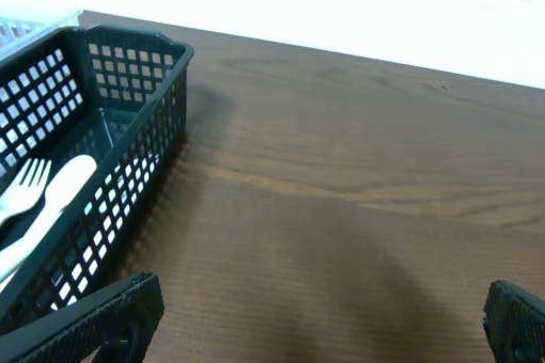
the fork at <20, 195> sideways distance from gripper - Left: 9.3 in
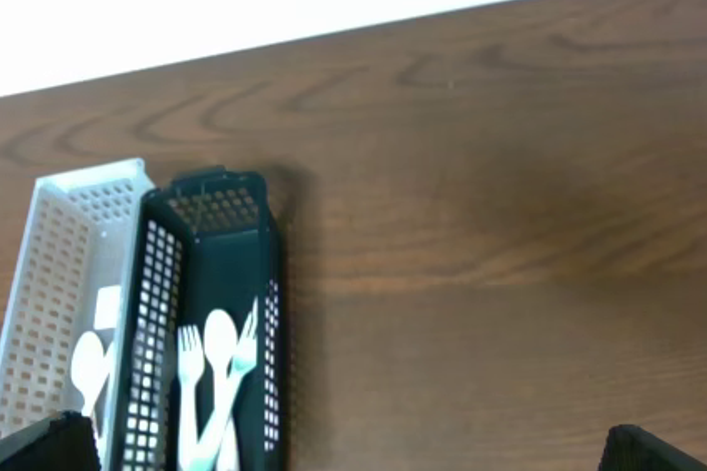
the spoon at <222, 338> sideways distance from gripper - Left: 4.7 in
